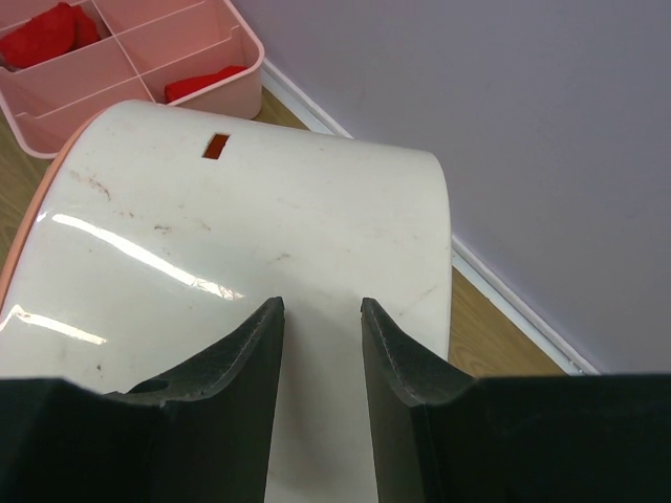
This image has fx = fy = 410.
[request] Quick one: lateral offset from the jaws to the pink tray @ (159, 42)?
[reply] Left 18.5 cm
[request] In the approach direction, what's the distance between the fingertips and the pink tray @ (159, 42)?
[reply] 38.1 cm
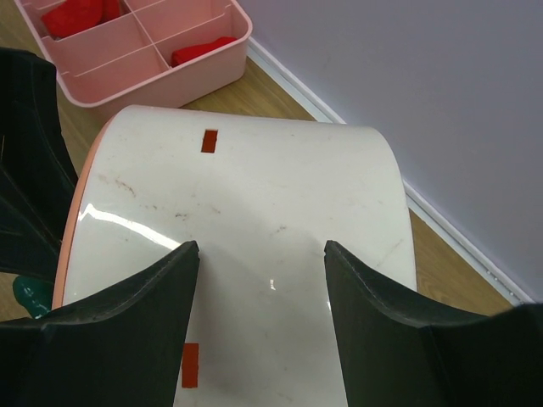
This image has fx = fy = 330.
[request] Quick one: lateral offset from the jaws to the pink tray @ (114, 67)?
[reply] Left 18.8 cm
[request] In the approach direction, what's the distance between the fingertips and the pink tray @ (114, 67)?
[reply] 31.2 cm
